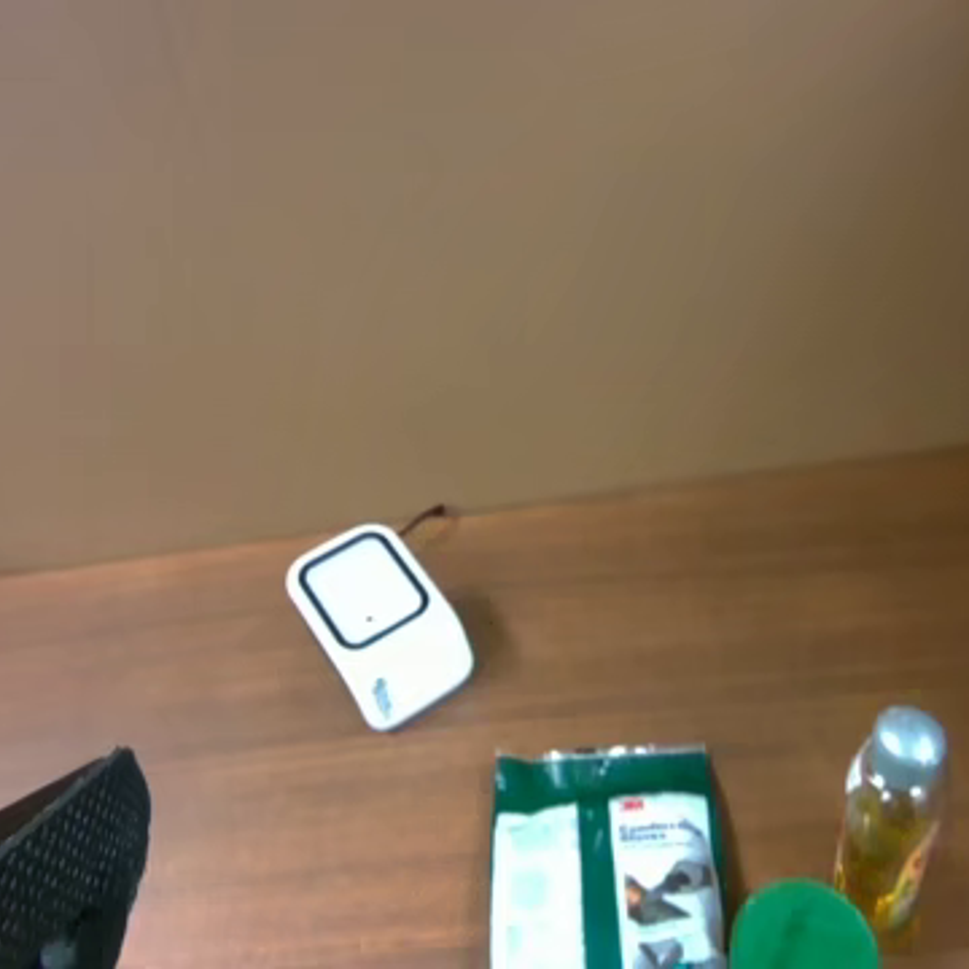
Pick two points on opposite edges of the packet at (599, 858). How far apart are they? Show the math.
Actual size: about 13.1 cm
Edges: (493, 858), (720, 858)
Apparent size = 720 - 493 = 227 px
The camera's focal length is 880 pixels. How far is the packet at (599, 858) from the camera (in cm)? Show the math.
Depth = focal length * actual size / apparent size = 880 * 13.1 / 227 = 50.8 cm
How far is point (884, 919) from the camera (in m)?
0.452
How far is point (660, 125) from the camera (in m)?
0.594
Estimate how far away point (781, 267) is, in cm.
66.9
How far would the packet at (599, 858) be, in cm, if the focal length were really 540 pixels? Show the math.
Depth = focal length * actual size / apparent size = 540 * 13.1 / 227 = 31.2 cm
